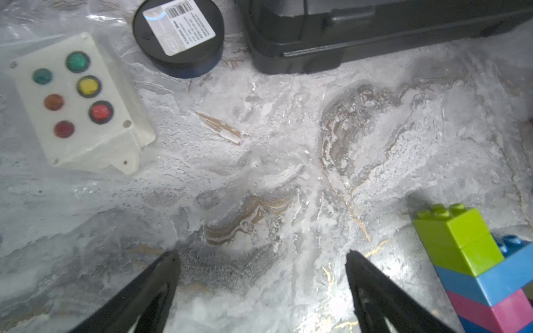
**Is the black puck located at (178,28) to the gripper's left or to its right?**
Left!

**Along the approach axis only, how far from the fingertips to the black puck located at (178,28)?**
The black puck located at (178,28): 14.4cm.

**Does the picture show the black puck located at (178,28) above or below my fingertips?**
The black puck located at (178,28) appears above the fingertips in the picture.

